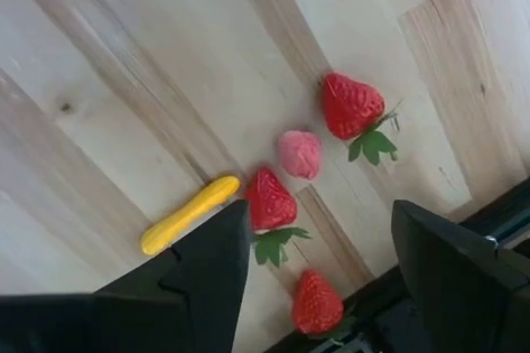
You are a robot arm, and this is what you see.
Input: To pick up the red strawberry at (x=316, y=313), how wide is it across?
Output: 3.1 cm.
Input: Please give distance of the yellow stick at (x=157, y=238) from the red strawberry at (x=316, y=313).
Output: 10.7 cm.
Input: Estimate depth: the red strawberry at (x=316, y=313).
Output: 22.7 cm.
